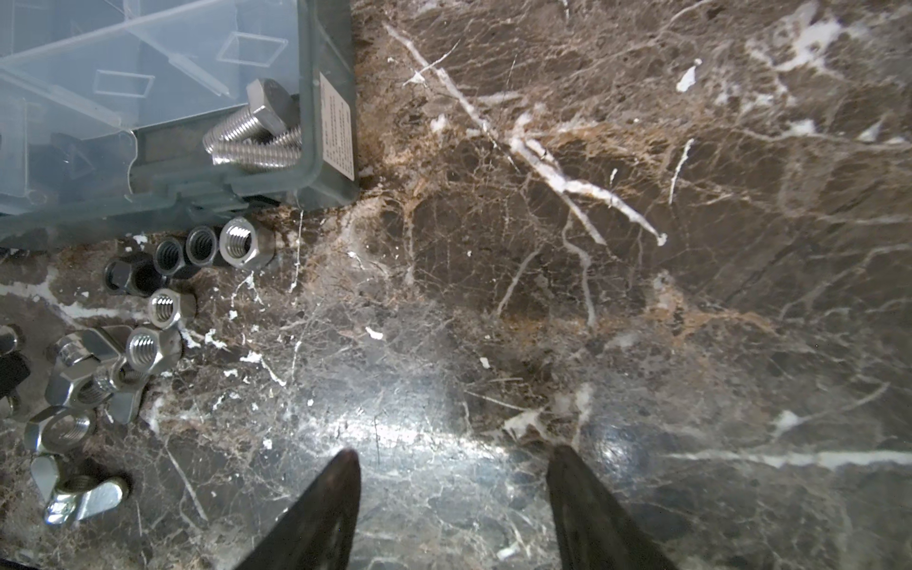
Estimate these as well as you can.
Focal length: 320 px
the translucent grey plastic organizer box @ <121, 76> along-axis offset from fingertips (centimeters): 11.7
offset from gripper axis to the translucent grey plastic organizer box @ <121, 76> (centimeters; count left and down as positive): [15.6, -10.0]
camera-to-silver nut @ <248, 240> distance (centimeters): 17.9
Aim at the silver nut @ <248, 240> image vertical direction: up
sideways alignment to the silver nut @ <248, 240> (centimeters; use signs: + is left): 11.3
